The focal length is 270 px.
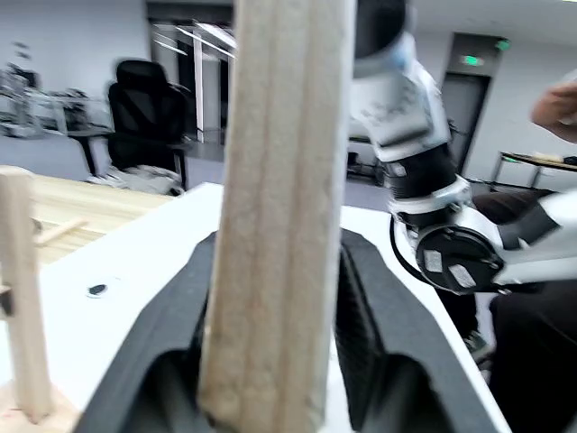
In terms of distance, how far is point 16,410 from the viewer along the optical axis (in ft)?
0.855

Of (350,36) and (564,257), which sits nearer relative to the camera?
(350,36)

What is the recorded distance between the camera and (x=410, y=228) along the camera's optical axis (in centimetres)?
28.6

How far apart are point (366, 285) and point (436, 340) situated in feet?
0.056

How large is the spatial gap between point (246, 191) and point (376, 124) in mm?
210

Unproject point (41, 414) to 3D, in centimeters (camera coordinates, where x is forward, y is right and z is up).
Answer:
(25.7, -23.8, -18.4)

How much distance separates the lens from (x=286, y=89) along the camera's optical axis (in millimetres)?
60

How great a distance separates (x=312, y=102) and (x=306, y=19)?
0.060ft

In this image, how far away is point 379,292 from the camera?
0.204 feet

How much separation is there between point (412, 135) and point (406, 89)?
0.041m

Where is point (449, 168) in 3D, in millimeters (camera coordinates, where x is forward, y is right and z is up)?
(258, 153, 52)

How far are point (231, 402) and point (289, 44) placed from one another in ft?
0.252

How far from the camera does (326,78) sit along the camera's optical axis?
0.060 m

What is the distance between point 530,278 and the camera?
256 mm

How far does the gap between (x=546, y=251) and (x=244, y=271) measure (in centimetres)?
30.7

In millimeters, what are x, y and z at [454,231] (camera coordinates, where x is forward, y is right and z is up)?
(261, 160, -7)

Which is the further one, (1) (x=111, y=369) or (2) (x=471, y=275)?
(2) (x=471, y=275)

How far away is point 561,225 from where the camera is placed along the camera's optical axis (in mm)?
235

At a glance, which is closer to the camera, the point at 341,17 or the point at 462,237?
the point at 341,17

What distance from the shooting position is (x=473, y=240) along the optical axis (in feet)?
0.839

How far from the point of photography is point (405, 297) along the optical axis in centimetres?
6.2
